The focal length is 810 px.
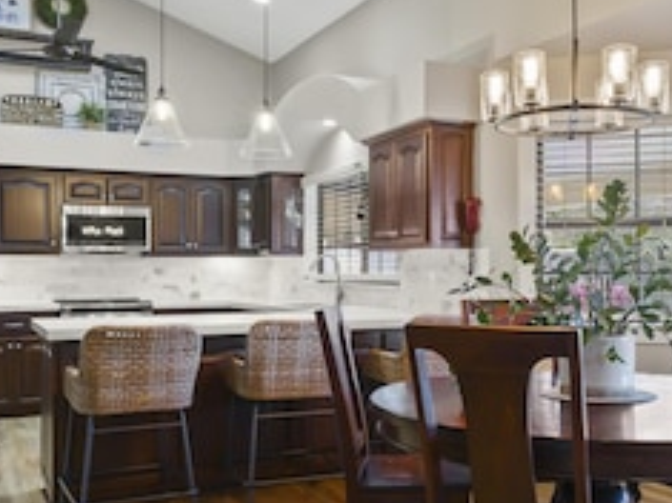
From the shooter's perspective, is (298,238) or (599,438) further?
(298,238)

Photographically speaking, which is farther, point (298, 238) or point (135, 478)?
point (298, 238)

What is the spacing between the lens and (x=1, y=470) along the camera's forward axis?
193 inches

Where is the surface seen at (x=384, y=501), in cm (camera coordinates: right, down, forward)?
(17, 84, 271)

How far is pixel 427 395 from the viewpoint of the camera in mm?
2169

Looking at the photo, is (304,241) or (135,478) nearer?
(135,478)

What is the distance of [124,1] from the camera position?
25.7ft

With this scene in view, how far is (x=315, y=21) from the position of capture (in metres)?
7.03

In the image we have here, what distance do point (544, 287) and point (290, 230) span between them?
17.6 ft

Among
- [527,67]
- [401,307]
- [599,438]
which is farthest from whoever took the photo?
[401,307]

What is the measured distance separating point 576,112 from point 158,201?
5236 mm

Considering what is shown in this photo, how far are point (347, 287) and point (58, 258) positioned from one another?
2.63 meters

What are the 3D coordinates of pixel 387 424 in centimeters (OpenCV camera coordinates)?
(17, 54, 252)

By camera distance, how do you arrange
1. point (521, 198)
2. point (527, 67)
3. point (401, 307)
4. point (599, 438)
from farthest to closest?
1. point (401, 307)
2. point (521, 198)
3. point (527, 67)
4. point (599, 438)

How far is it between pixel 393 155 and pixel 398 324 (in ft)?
4.87

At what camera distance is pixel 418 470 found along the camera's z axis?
2.88 meters

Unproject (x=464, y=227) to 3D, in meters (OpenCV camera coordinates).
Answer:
(0.85, -0.15, 5.26)

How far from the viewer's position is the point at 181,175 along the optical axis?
7.71 meters

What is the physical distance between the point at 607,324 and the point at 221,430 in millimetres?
2442

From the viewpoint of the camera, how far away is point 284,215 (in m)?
7.82

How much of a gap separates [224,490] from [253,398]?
749 mm

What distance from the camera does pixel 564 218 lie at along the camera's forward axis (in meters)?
4.86

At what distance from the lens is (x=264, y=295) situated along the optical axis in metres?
8.25
